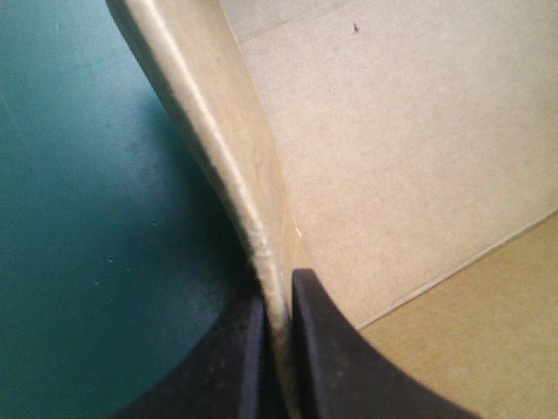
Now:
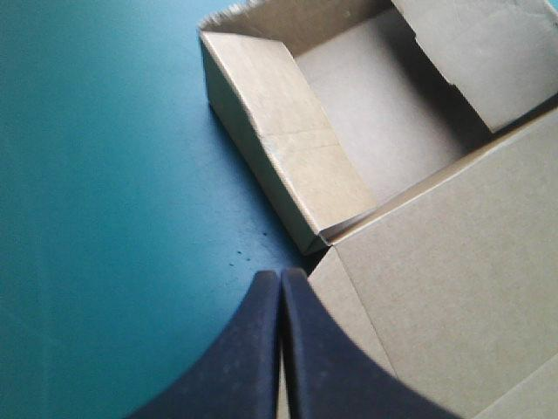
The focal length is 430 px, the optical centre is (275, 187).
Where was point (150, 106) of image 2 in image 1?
out of view
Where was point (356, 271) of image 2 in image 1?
hidden
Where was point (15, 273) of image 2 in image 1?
out of view
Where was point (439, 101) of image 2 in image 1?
out of view
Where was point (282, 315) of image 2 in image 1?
on the gripper
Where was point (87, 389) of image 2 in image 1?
out of view
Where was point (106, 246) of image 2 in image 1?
out of view
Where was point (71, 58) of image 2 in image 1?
out of view
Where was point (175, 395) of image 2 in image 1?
on the gripper
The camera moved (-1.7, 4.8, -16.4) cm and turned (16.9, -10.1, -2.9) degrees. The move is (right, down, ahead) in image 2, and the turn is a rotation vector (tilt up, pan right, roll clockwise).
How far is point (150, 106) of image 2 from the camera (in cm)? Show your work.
In image 1: out of view, so can't triangulate
Estimated depth ~ 42.8 cm
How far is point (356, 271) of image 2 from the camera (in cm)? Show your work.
In image 1: hidden, so can't triangulate
Estimated depth ~ 30.8 cm
